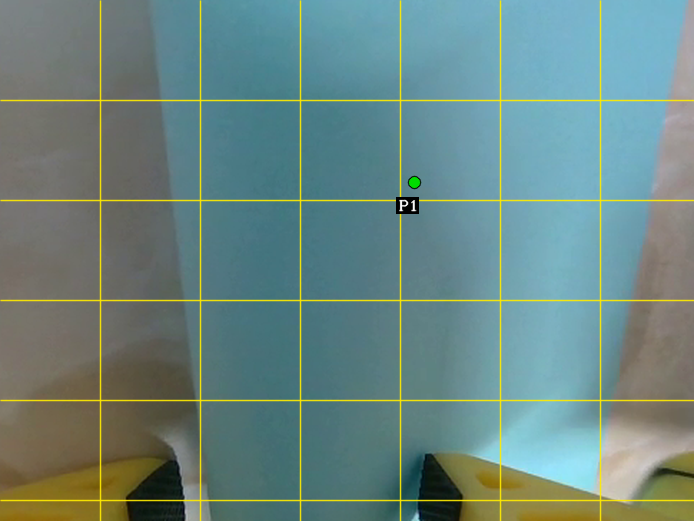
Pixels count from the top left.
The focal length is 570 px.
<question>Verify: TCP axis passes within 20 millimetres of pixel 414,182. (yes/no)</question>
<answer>no</answer>
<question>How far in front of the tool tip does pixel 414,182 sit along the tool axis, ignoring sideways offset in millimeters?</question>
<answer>Roughly 14 millimetres ahead of the tips.</answer>
